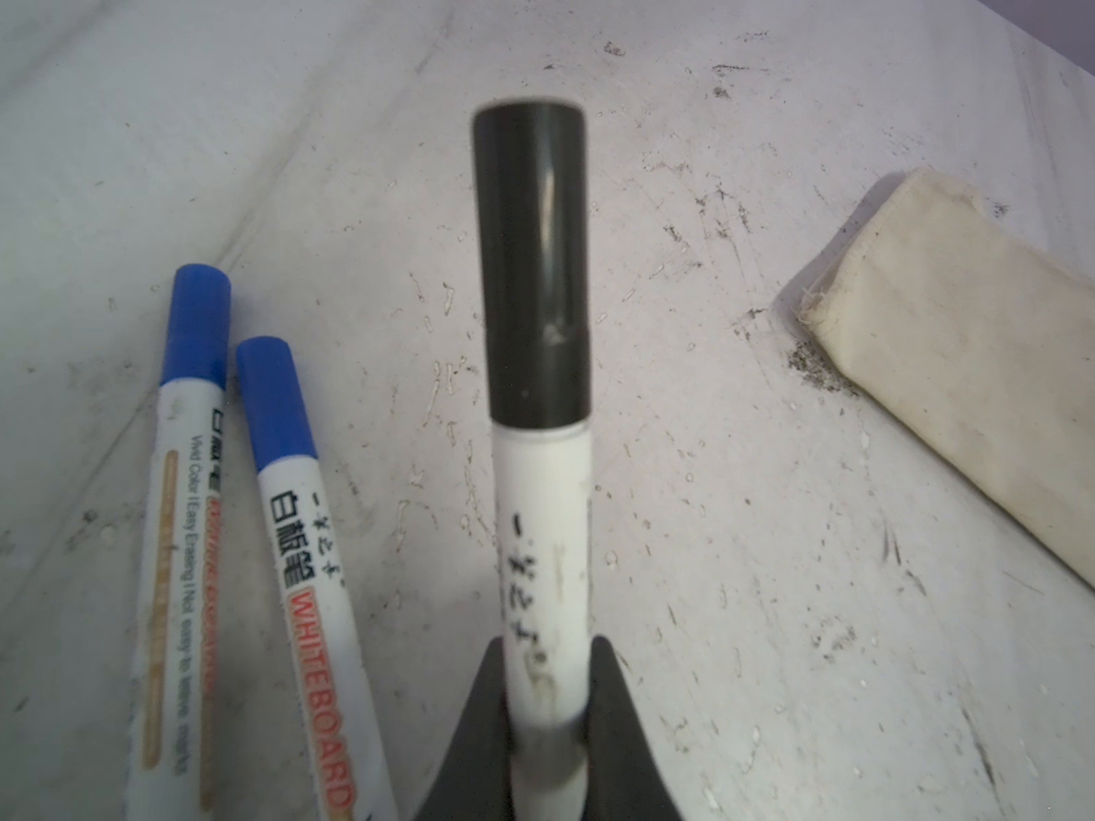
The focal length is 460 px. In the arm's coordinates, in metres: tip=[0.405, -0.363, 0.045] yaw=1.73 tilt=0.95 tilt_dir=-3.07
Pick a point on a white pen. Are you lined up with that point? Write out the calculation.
White pen: pixel (352, 779)
Spot straight below the gripper: (548, 671)
Offset right in the image ≈ -0.038 m
Offset up in the image ≈ -0.017 m
Image right, in the arm's axes = (cos(yaw), sin(yaw)) = (cos(1.73), sin(1.73)) = (-0.159, 0.987)
Image up, in the arm's axes = (-sin(yaw), cos(yaw)) = (-0.987, -0.159)
Move = offset right * image right + offset up * image up = -0.038 * (-0.159, 0.987) + (-0.017) * (-0.987, -0.159) = (0.023, -0.035) m
Goal = tip + move = (0.405, -0.363) + (0.023, -0.035) = (0.428, -0.398) m
Length of the move = sqrt(0.023^2 + (-0.035)^2) = 0.042 m
Lined up (within 0.02 m)? 0.042 >= 0.02, so no
